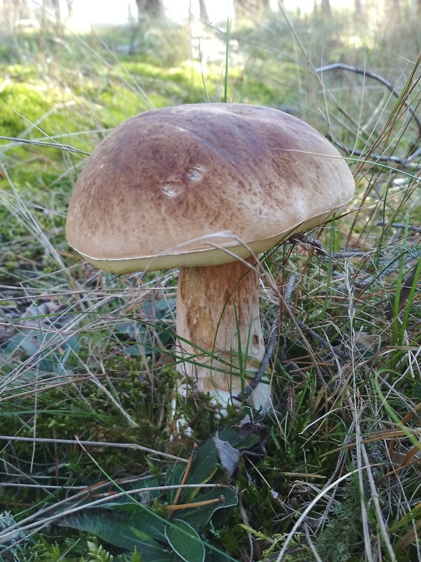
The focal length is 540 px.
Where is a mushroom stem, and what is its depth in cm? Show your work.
Position in the image: (220, 332)
Edges: (215, 266), (224, 414)
Size in the image = sqrt((224 - 215)**2 + (414 - 266)**2) = 148 px
Physical size ~ 7.5 cm
Depth = focal length * physical size / size in the image = 540 * 7.5 / 148 = 27.4 cm
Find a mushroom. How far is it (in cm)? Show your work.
Position in the image: (208, 221)
Edges: (210, 103), (216, 407)
Size in the image = sqrt((216 - 210)**2 + (407 - 103)**2) = 304 px
Physical size ~ 12.6 cm
Depth = focal length * physical size / size in the image = 540 * 12.6 / 304 = 22.4 cm
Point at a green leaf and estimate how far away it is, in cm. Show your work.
Position in the image: (211, 508)
Edges: (183, 520), (236, 492)
Size in the image = sqrt((236 - 183)**2 + (520 - 492)**2) = 60 px
Physical size ~ 2.6 cm
Depth = focal length * physical size / size in the image = 540 * 2.6 / 60 = 23.4 cm
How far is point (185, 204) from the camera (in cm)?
21.3
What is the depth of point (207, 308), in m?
0.27
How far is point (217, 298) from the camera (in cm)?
27.1
